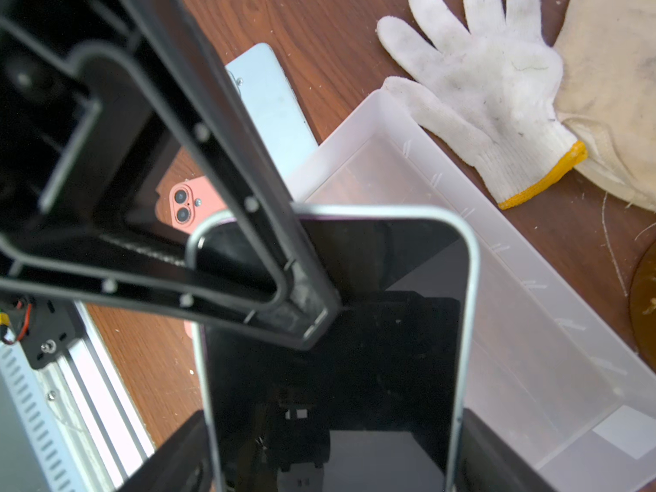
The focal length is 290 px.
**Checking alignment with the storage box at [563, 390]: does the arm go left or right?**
right

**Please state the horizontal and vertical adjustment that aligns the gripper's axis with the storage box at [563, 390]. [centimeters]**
right 19.4; down 10.0

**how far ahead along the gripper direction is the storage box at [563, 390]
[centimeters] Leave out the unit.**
10.1

